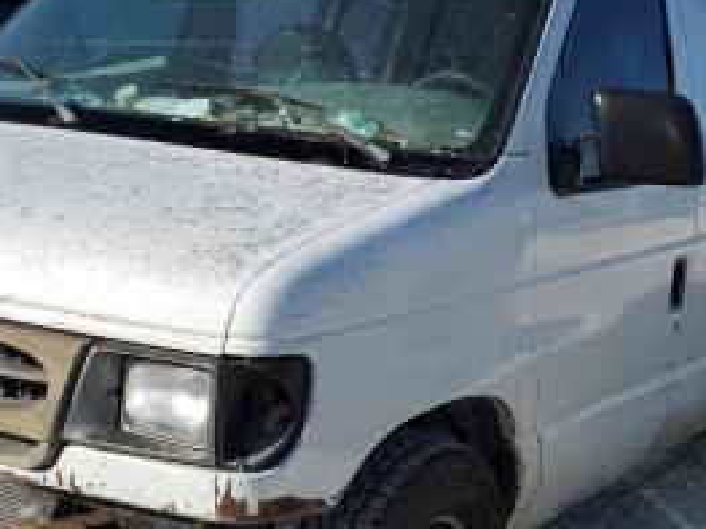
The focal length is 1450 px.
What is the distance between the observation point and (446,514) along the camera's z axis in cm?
343

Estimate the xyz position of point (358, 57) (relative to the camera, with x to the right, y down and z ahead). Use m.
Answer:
(0.01, -0.55, 3.87)

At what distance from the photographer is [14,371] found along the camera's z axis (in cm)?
300

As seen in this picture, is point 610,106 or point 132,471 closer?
point 132,471

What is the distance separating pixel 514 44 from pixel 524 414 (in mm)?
965

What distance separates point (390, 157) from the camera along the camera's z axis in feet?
11.5

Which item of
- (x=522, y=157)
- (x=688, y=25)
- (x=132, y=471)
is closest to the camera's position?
(x=132, y=471)

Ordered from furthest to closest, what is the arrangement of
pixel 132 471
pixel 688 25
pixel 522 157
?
1. pixel 688 25
2. pixel 522 157
3. pixel 132 471

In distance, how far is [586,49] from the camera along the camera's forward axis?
4017mm

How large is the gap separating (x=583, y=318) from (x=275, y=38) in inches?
44.7

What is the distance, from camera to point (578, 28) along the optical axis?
13.0 ft

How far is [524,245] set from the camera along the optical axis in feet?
11.8

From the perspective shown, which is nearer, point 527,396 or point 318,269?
point 318,269

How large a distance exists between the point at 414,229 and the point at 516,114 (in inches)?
24.0

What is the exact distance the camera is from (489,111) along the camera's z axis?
3657 millimetres

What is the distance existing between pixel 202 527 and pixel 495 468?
107cm

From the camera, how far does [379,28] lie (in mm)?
3910

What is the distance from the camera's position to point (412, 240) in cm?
317

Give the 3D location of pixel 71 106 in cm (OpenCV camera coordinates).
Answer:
(-77, -43, 397)

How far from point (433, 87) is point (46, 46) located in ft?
4.15

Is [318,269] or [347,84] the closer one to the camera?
[318,269]

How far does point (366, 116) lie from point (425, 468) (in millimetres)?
937

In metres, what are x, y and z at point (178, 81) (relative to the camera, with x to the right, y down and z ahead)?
(-0.47, -0.50, 3.97)
